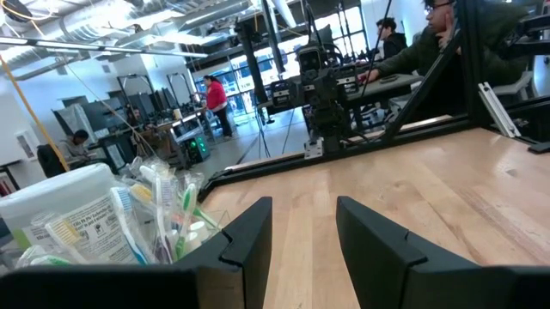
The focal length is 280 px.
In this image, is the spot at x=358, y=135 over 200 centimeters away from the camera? no
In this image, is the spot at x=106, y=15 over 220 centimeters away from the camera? yes
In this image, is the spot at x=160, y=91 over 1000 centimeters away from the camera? no
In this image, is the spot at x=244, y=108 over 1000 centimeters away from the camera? no
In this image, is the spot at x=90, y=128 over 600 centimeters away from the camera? no
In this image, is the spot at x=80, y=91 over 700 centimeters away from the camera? no
